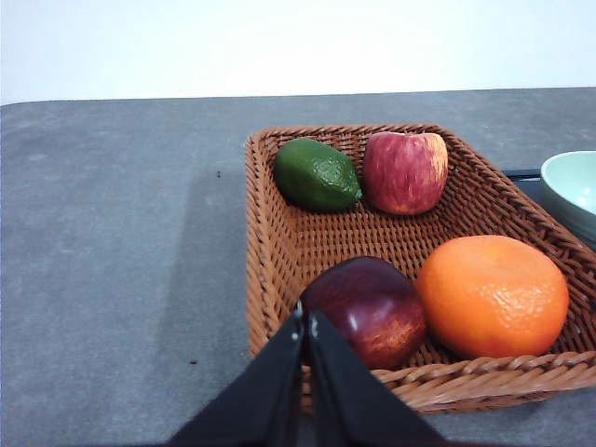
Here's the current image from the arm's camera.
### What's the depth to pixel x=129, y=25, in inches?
Approximately 24.2 inches.

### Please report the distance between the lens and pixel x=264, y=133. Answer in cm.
Approximately 39.1 centimetres.

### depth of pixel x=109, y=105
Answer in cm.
Approximately 64.7 centimetres.

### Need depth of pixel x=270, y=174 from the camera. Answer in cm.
Approximately 36.6 centimetres.

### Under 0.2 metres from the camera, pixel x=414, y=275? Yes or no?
No.

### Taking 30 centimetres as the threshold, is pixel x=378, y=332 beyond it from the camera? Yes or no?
No.

